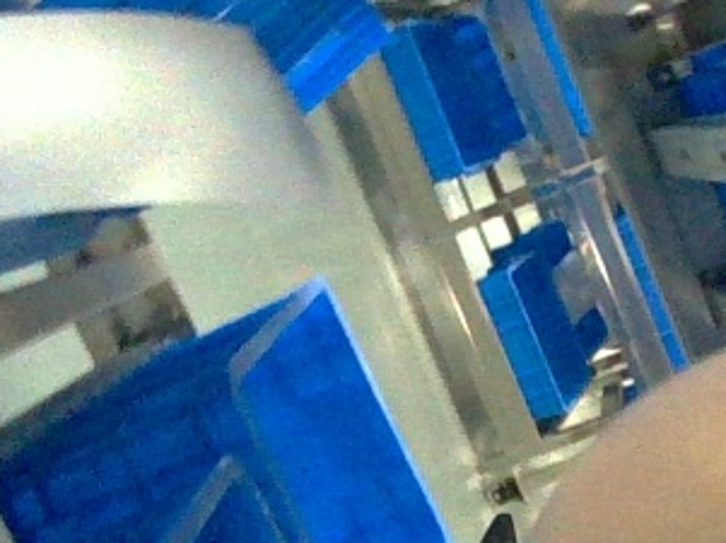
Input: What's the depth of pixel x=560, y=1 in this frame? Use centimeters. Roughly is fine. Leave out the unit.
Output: 88
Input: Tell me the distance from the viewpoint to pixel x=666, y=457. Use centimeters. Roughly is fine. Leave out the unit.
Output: 8
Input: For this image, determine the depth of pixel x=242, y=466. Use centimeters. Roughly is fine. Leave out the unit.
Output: 57
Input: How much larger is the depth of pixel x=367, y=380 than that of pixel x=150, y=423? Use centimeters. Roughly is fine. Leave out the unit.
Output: 29
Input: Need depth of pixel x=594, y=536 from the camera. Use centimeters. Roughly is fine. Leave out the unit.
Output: 8
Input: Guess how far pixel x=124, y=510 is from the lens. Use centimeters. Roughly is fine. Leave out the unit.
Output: 64
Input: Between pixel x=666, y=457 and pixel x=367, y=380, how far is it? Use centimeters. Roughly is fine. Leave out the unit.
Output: 88
